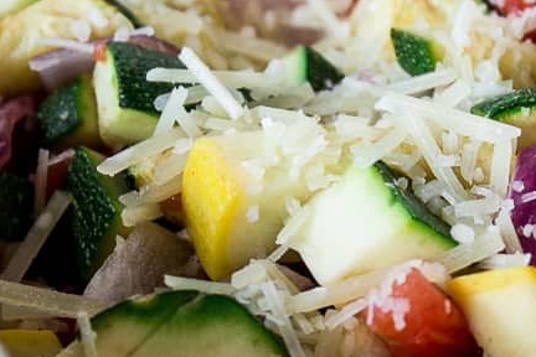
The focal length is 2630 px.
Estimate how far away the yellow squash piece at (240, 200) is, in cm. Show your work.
Edges: (222, 137), (222, 279)
Actual span ≈ 2.4 cm
Span in the image = 279 − 137 = 142 px
Depth = focal length × actual span ÷ span in the image = 2630 × 2.4 ÷ 142 = 44.5 cm
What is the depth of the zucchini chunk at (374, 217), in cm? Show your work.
Edges: (308, 271), (421, 202)
Actual span ≈ 2.2 cm
Span in the image = √((421 − 308)² + (271 − 202)²) = 132 px
Depth = focal length × actual span ÷ span in the image = 2630 × 2.2 ÷ 132 = 43.8 cm
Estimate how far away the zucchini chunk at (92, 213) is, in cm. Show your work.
Edges: (80, 147), (90, 278)
Actual span ≈ 2.3 cm
Span in the image = √((90 − 80)² + (278 − 147)²) = 131 px
Depth = focal length × actual span ÷ span in the image = 2630 × 2.3 ÷ 131 = 46.2 cm
